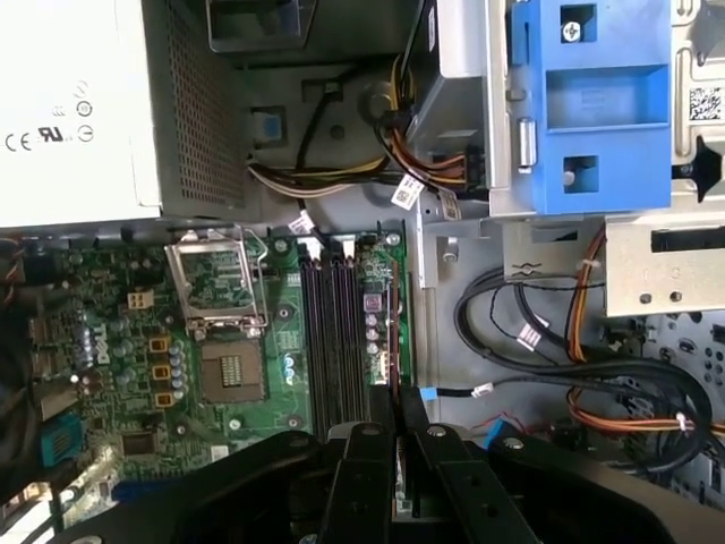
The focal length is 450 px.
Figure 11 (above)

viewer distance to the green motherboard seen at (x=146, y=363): 29 cm
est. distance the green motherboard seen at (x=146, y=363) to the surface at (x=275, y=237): 12 cm
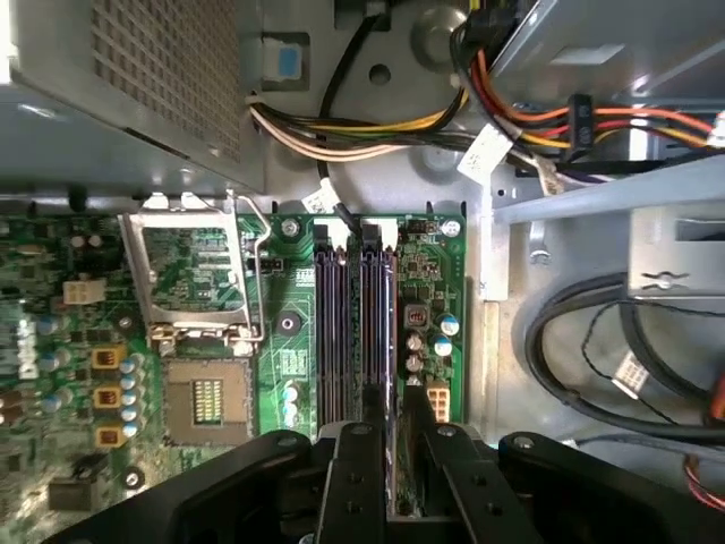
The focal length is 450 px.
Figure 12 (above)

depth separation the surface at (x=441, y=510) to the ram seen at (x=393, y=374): 10 cm
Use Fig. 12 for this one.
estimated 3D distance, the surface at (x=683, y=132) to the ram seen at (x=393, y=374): 16 cm
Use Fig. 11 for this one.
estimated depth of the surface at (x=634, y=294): 15 cm
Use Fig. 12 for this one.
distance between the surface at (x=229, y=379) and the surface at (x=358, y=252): 8 cm
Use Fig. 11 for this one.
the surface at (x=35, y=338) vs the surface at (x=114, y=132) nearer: the surface at (x=114, y=132)
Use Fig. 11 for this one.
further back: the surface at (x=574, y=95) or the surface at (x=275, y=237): the surface at (x=275, y=237)
